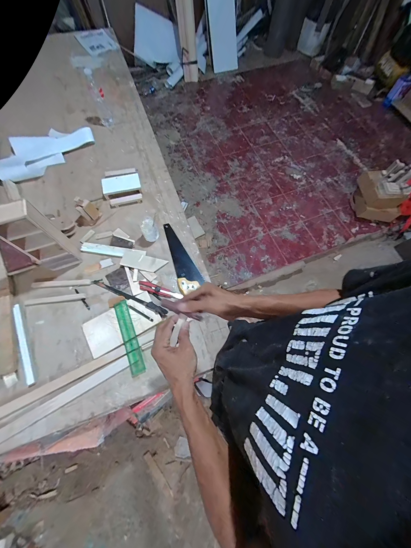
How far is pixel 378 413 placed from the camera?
6.33 inches

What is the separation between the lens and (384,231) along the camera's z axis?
5.169ft

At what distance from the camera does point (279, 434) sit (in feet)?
0.689

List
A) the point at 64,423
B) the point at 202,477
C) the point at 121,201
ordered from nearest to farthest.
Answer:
1. the point at 202,477
2. the point at 64,423
3. the point at 121,201

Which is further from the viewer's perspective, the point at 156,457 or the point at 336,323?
the point at 156,457

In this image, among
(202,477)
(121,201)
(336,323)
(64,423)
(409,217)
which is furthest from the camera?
(409,217)

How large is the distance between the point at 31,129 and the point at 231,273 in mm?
1437

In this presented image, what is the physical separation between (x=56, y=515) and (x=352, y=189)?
2.892 meters

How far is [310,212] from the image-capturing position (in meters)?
1.620

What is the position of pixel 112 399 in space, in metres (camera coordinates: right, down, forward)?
(-0.295, 0.398, 0.630)

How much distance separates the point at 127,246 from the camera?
81.9cm

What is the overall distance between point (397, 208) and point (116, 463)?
246.9 cm

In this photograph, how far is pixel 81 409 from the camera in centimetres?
61.6

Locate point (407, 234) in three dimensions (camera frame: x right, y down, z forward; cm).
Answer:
(164.0, -32.0, 161.3)

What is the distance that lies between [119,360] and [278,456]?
598mm

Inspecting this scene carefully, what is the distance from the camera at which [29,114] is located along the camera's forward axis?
107.6 cm

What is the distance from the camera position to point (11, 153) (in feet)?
3.244

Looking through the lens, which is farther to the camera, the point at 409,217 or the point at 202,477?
the point at 409,217

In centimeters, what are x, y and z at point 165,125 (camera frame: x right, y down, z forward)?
(-42.5, -159.3, 212.9)

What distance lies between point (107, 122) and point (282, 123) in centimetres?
186.2

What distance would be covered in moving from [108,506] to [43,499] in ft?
1.123

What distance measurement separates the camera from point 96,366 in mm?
659

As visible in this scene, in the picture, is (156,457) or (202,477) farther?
(156,457)
